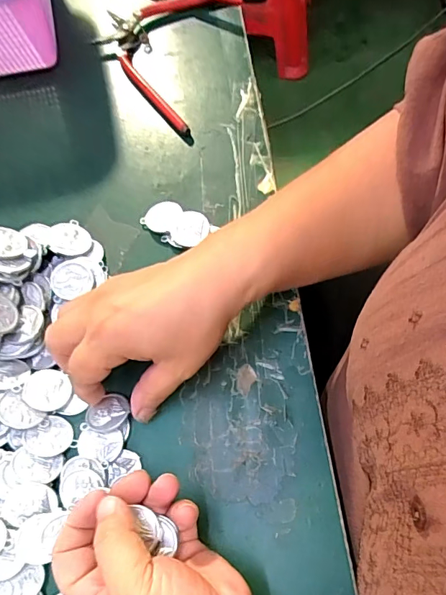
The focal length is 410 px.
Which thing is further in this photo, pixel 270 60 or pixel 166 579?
pixel 270 60

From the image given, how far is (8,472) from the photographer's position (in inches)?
10.87

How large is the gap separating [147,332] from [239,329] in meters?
0.086

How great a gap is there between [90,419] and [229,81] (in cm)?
31.7

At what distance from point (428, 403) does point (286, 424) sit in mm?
122

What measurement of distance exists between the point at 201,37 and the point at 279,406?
35.3cm

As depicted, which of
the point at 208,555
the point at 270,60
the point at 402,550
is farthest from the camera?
the point at 270,60

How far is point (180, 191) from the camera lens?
0.382 meters

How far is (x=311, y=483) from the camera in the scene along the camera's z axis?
25.2 centimetres

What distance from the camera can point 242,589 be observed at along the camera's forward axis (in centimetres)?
19.1

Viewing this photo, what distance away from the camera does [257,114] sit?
413 mm

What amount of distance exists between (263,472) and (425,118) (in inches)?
9.84

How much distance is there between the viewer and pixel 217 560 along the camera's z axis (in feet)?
0.688

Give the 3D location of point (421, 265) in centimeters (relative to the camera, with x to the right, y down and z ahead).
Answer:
(9.9, -1.5, 20.0)

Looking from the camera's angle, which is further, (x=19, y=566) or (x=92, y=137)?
(x=92, y=137)

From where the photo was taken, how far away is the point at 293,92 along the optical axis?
160.6 cm

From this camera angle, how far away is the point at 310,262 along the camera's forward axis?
0.923ft

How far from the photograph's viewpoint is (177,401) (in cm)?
29.5

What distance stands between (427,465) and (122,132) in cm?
37.1

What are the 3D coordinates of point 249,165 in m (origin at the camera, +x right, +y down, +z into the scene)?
(0.028, -0.103, 0.390)

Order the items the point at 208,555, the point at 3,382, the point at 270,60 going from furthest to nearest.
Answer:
the point at 270,60, the point at 3,382, the point at 208,555

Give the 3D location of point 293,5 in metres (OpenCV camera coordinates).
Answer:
(0.241, -0.829, 1.474)

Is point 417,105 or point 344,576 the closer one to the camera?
point 344,576
